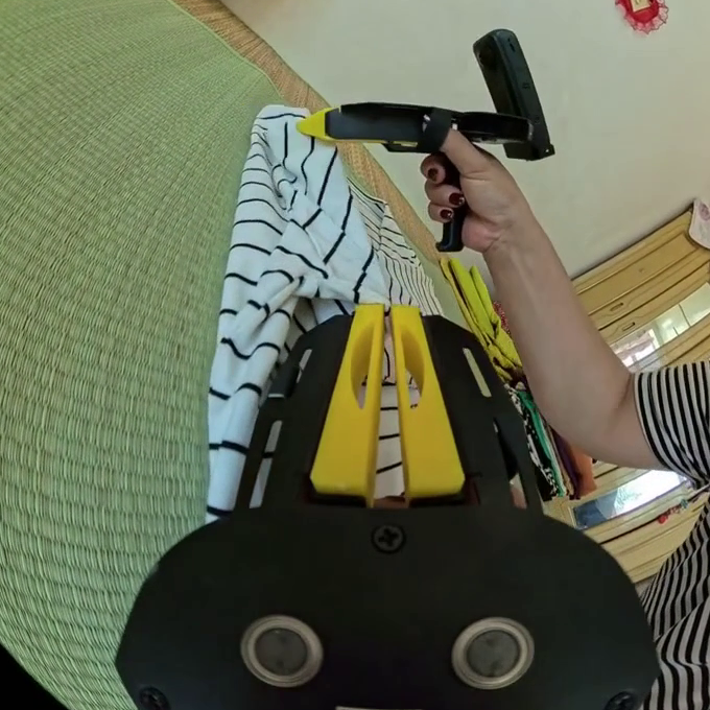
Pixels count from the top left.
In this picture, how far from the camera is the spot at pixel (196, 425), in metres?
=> 0.115 m
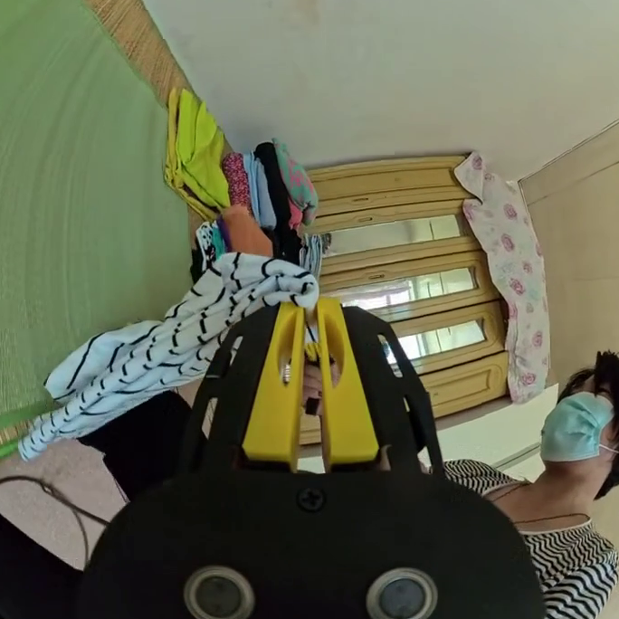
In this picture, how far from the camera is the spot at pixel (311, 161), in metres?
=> 1.399 m
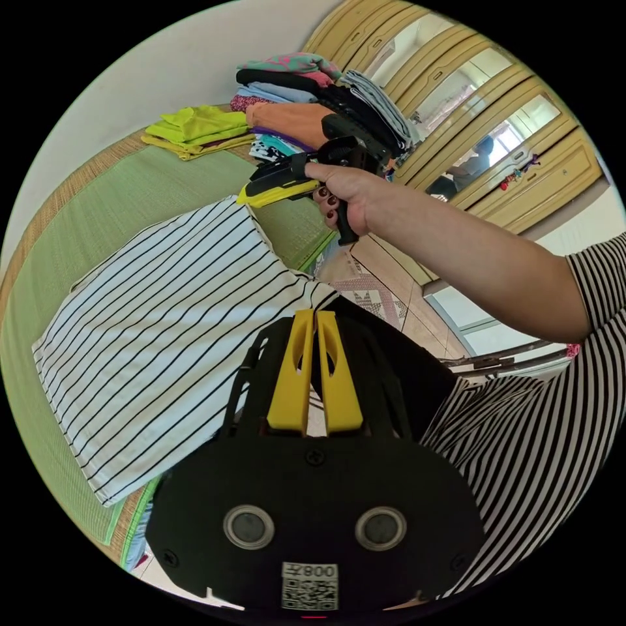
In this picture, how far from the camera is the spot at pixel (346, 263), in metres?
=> 1.105 m
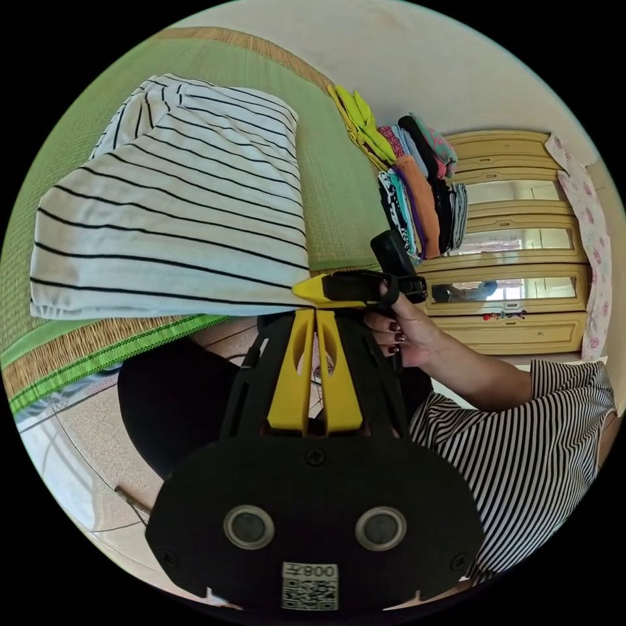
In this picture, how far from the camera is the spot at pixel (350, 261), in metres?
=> 0.339 m
